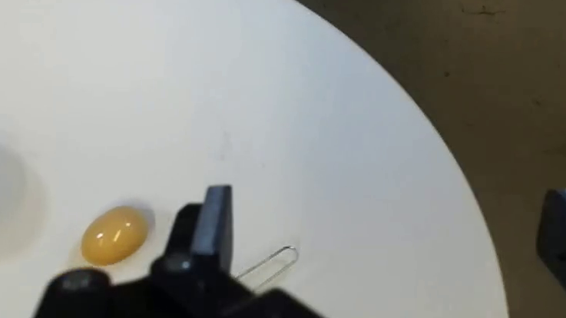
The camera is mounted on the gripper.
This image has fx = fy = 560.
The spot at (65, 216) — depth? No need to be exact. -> 50 cm
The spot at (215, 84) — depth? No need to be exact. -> 49 cm
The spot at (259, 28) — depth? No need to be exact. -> 49 cm
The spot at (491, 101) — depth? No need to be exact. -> 126 cm
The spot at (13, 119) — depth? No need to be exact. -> 48 cm
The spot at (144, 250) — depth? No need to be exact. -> 52 cm
